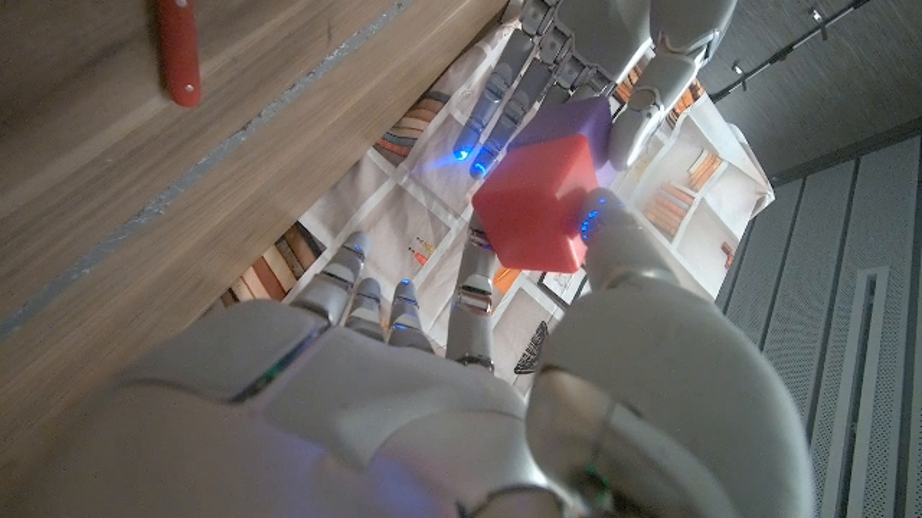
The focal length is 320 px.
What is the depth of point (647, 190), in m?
0.781
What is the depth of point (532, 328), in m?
0.644
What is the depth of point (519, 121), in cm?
25.2
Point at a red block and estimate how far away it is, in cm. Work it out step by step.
Pixel: (538, 205)
Opposite edges: (524, 147), (555, 270)
Size in the image = √((555 − 524)² + (270 − 147)²) = 127 px
Real size ≈ 5.7 cm
Depth = focal length × real size ÷ size in the image = 320 × 5.7 ÷ 127 = 14.4 cm
